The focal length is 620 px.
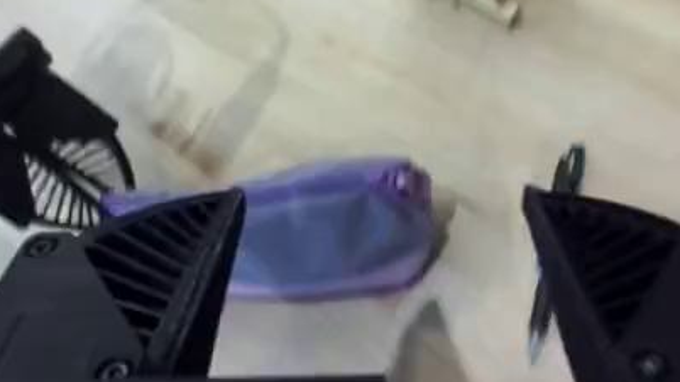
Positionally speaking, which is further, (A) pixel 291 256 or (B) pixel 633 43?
(B) pixel 633 43

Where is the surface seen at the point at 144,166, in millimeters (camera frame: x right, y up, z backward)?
(-158, 21, -512)

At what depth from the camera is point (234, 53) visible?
525 millimetres

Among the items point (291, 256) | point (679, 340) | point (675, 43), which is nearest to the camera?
point (679, 340)

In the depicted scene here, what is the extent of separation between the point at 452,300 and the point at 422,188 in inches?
3.42

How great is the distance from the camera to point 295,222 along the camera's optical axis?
360mm

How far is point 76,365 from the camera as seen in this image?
11.4 cm

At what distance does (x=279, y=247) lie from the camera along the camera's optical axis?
37.5 cm

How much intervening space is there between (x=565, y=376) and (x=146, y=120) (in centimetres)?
37.7

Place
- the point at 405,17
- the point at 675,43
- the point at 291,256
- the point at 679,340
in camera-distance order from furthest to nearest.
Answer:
the point at 405,17
the point at 675,43
the point at 291,256
the point at 679,340

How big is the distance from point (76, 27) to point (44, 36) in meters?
0.035

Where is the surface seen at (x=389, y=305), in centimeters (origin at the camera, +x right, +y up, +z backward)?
(3.4, -7.6, -41.8)

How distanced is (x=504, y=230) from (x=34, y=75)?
30.9 centimetres

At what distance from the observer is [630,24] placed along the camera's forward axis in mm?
433

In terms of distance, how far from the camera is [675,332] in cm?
11.2

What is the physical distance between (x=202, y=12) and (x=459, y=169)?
0.914 feet

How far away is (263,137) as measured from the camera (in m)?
0.489

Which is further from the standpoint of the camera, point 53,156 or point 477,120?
point 477,120

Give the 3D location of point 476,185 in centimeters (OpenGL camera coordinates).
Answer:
(9.5, 0.4, -42.7)

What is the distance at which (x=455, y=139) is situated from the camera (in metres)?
0.442

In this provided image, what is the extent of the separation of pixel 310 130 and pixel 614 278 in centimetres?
35.9

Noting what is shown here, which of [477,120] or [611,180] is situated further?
[477,120]

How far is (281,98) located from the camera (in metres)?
0.496
